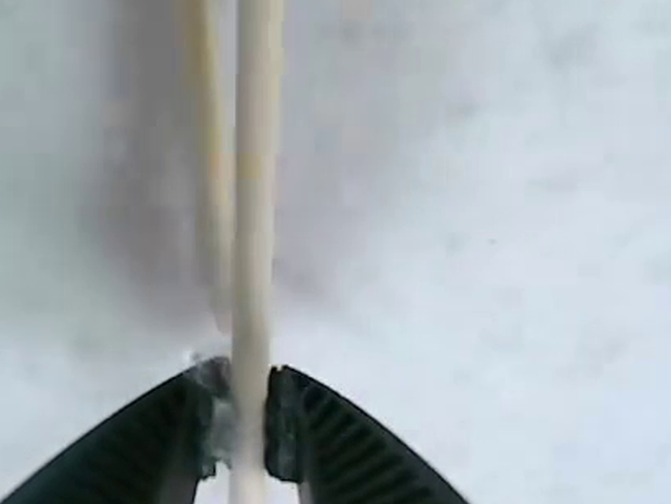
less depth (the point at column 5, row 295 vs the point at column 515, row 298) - The point at column 5, row 295.
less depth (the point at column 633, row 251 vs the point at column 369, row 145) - The point at column 369, row 145.
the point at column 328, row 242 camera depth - 149 mm.
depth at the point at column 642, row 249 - 171 mm.
